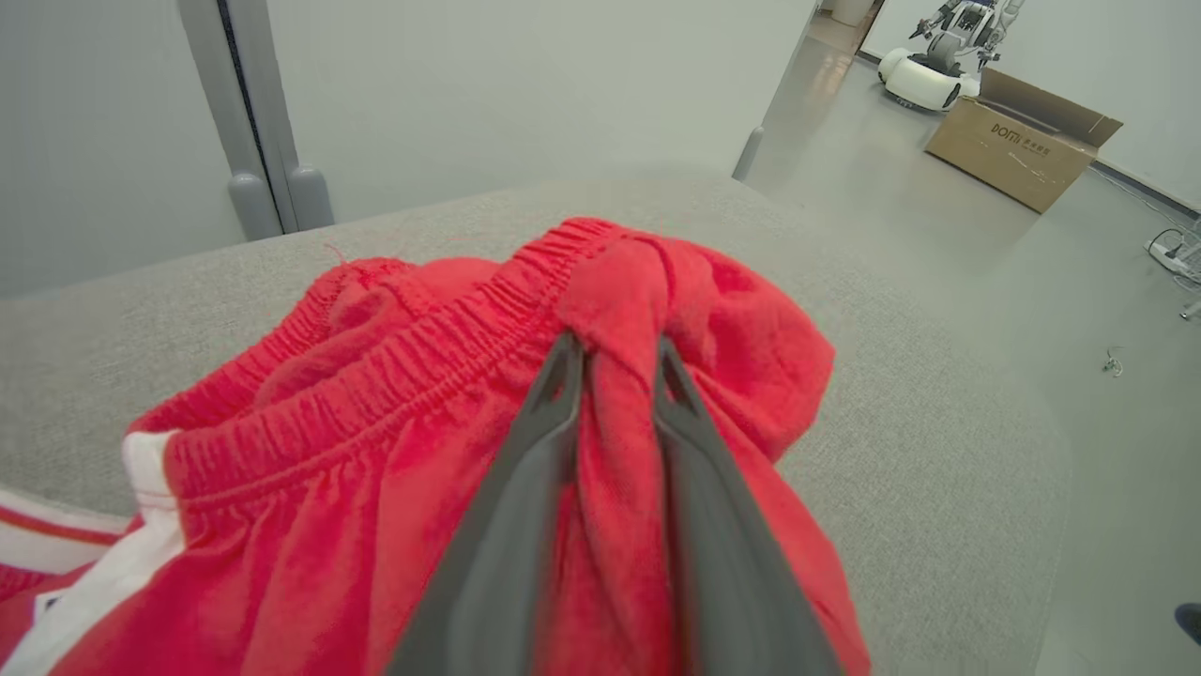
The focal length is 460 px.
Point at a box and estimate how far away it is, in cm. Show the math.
Location: (1019, 137)
Opposite edges: (959, 101), (1084, 169)
Size in the image = √((1084 − 959)² + (169 − 101)²) = 142 px
Actual size ≈ 67.2 cm
Distance from the camera = focal length × actual size ÷ size in the image = 460 × 67.2 ÷ 142 = 217.7 cm
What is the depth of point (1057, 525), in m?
0.302
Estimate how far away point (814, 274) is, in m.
0.419
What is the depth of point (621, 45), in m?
0.748
